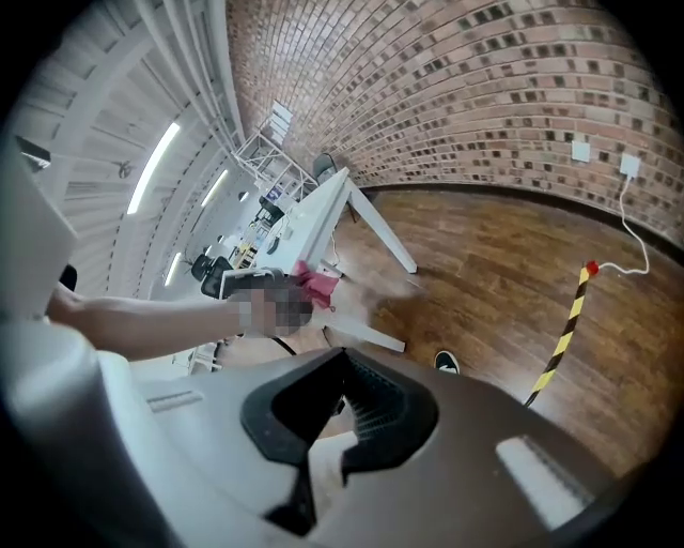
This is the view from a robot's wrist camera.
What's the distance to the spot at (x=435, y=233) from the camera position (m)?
1.038
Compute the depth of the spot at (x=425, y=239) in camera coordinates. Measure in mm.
1079
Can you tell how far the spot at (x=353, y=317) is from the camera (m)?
1.184
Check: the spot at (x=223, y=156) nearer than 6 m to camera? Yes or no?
yes
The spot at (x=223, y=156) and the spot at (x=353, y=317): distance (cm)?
522.7
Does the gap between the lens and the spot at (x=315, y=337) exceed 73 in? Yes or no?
no
